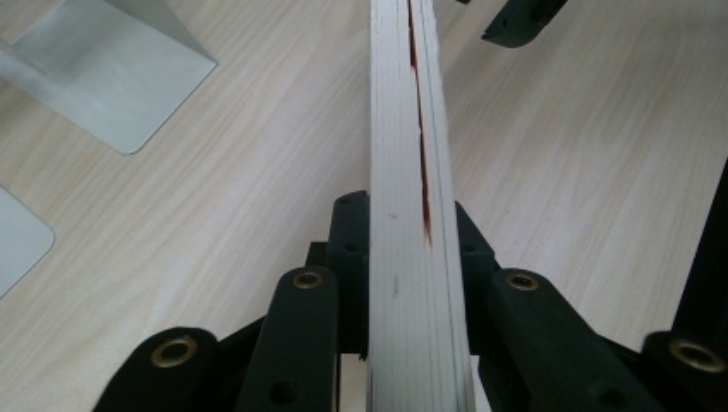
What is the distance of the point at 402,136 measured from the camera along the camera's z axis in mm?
93

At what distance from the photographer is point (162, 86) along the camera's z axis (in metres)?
0.245

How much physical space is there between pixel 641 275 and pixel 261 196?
21.5 centimetres

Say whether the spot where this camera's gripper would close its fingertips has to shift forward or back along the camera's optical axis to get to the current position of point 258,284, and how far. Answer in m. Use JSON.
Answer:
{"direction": "forward", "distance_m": 0.087}

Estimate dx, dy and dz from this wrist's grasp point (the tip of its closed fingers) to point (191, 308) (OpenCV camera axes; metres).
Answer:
(-0.101, 0.048, 0.082)

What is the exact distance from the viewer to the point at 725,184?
23.4 cm

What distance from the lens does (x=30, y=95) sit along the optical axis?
0.245 meters

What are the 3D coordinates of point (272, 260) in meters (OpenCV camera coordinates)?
(-0.049, 0.030, 0.204)

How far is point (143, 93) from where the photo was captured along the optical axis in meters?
0.243

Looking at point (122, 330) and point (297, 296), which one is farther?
point (122, 330)

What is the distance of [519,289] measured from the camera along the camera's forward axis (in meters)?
0.073

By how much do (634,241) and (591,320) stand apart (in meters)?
0.054

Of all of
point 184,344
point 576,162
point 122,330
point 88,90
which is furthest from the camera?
point 88,90

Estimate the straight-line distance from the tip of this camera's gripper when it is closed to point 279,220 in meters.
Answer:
0.116

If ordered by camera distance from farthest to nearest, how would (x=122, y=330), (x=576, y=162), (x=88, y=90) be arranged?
1. (x=88, y=90)
2. (x=576, y=162)
3. (x=122, y=330)

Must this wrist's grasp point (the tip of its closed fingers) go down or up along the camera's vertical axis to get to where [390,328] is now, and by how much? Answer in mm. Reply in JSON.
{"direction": "down", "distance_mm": 17}

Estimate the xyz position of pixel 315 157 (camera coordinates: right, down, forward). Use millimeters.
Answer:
(-29, -29, 226)

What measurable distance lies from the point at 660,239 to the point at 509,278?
18.8 centimetres

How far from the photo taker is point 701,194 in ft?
0.705

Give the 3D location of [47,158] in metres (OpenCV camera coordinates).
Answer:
(-0.195, -0.029, 0.228)

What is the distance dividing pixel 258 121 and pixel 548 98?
187 mm

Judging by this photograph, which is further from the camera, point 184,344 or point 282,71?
point 282,71

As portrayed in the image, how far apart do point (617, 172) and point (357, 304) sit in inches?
8.33

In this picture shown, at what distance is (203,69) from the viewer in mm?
249

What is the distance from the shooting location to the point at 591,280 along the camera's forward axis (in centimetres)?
19.8

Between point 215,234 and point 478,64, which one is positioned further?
point 478,64
